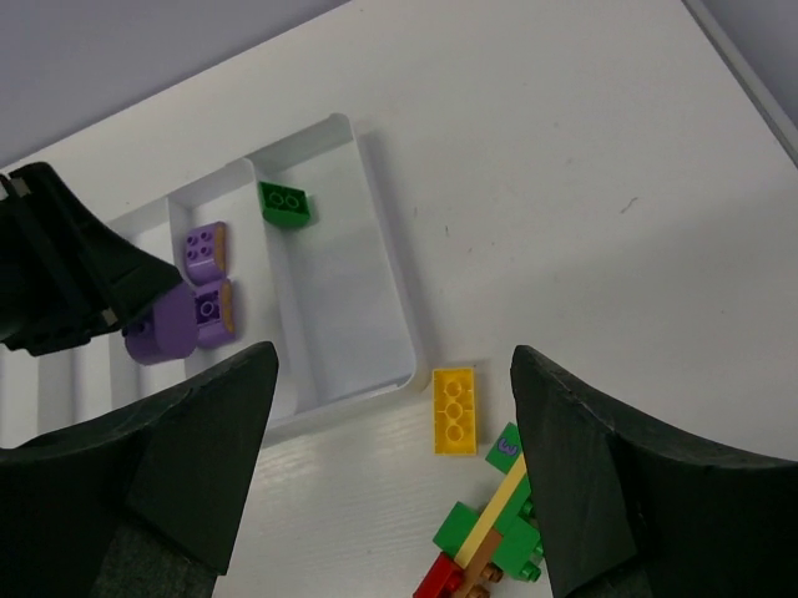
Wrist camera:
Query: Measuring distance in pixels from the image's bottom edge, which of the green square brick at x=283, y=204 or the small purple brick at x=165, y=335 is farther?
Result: the green square brick
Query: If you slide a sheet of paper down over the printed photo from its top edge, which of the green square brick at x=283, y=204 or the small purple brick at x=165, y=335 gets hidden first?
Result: the green square brick
